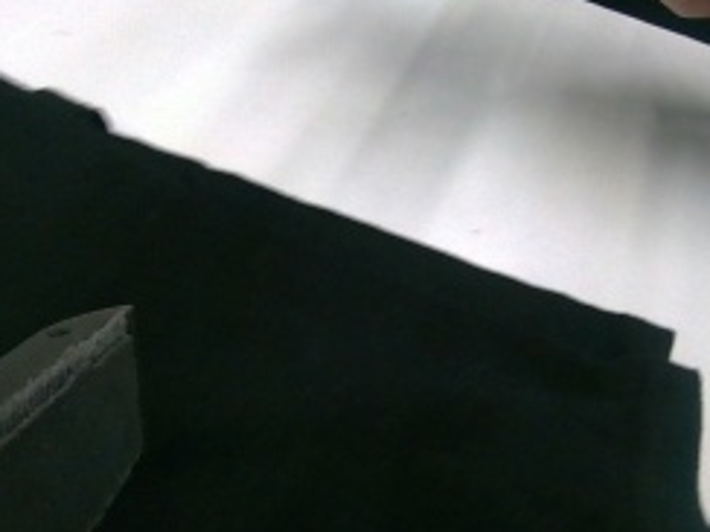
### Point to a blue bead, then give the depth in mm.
I don't see a blue bead.

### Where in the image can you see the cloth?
(362,420)

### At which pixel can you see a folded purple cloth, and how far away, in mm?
I'd need a view that shows the folded purple cloth, and this one doesn't.

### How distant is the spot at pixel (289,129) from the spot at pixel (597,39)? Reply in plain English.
Around 193 mm, point to point.

